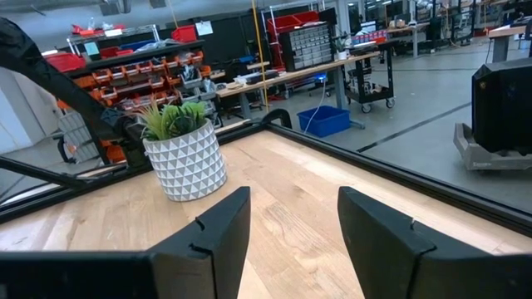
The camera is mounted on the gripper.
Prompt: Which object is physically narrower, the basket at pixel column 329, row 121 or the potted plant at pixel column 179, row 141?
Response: The potted plant

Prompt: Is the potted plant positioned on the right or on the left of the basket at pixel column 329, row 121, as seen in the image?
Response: Left

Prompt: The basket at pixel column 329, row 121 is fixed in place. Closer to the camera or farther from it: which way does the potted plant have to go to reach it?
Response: Farther

